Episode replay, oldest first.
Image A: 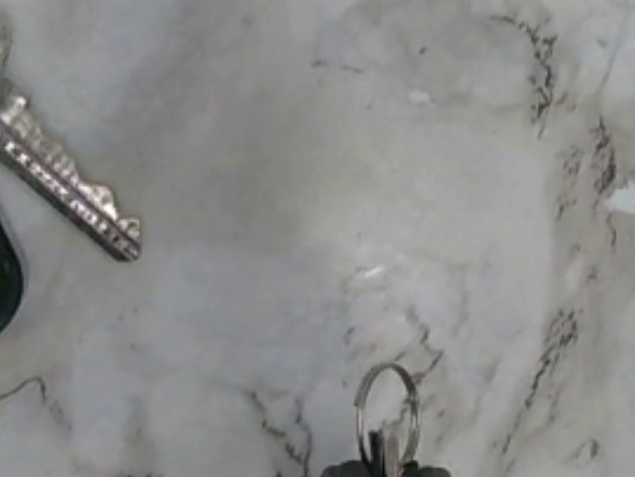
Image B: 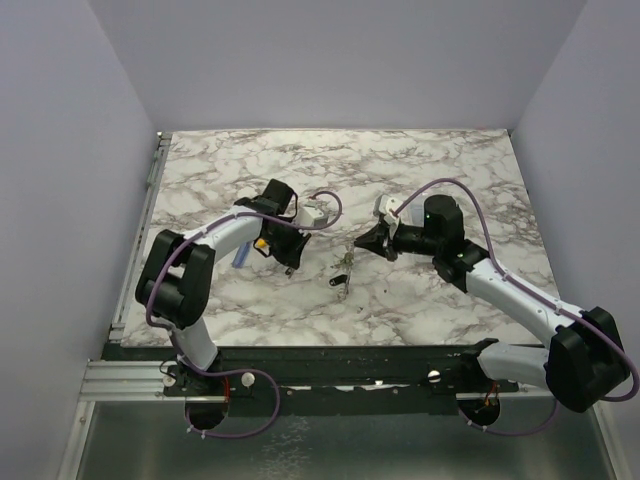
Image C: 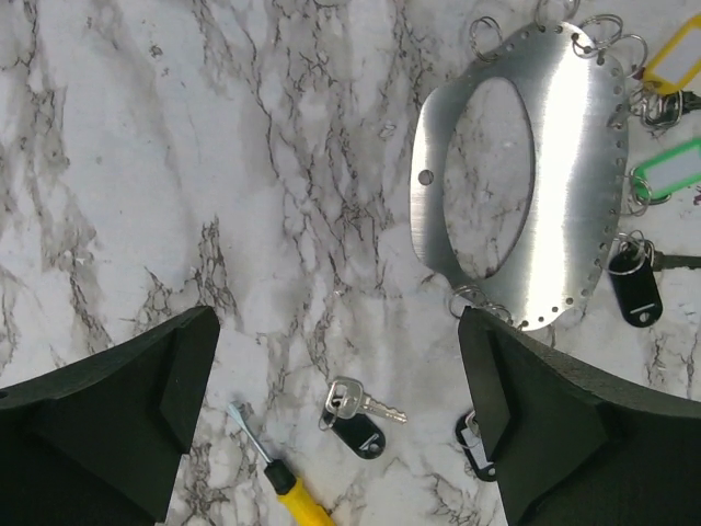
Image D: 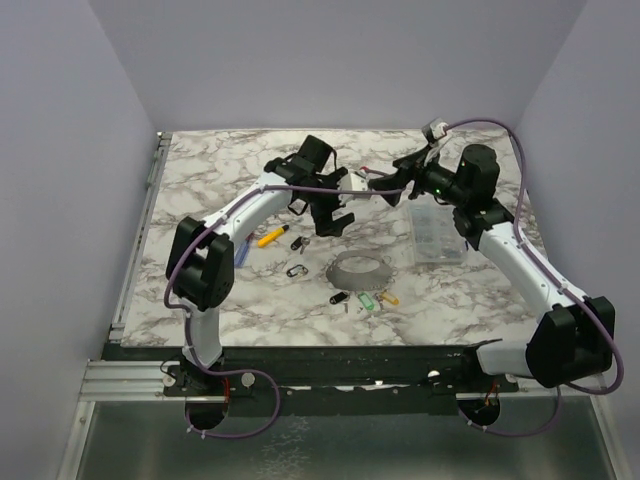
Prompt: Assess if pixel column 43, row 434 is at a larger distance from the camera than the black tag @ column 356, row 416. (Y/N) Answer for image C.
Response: N.

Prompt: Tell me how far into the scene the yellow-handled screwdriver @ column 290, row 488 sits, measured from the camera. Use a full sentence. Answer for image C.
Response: The distance between the camera and the yellow-handled screwdriver @ column 290, row 488 comes out to 27.5 cm.

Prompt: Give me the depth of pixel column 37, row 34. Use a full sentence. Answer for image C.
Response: The camera sees pixel column 37, row 34 at a depth of 25.6 cm.

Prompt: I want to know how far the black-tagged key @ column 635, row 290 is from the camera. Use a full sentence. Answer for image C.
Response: Along the camera's viewing axis, the black-tagged key @ column 635, row 290 is 25.1 cm out.

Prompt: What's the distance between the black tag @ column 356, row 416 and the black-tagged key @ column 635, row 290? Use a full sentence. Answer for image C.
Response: The distance of the black tag @ column 356, row 416 from the black-tagged key @ column 635, row 290 is about 18.6 cm.

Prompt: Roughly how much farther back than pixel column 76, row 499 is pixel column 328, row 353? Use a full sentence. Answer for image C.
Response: Pixel column 328, row 353 sits deeper in the scene than pixel column 76, row 499, by 19.5 cm.

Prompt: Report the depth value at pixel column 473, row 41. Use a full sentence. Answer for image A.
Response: From where the picture was taken, pixel column 473, row 41 is about 15.6 cm away.

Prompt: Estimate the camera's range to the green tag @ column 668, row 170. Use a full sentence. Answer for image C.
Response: Measured from the camera, the green tag @ column 668, row 170 is 24.1 cm away.

